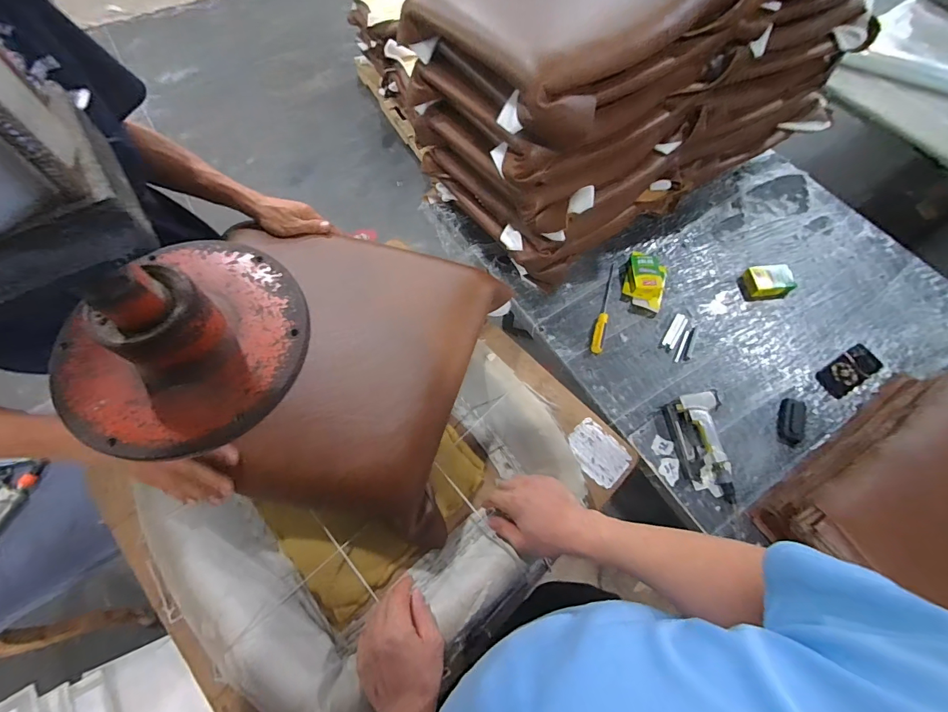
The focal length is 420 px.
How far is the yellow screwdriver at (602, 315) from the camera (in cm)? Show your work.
Edges: (612, 264), (593, 355)
Actual span across the view ~ 24.9 cm
Span in pixels = sqrt((612 - 593)**2 + (355 - 264)**2) = 93 px
Depth = focal length * actual span / span in pixels = 420 * 24.9 / 93 = 112.5 cm
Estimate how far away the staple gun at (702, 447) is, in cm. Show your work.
Edges: (710, 390), (731, 505)
Actual span across the view ~ 27.1 cm
Span in pixels = sqrt((731 - 710)**2 + (505 - 390)**2) = 117 px
Depth = focal length * actual span / span in pixels = 420 * 27.1 / 117 = 97.3 cm
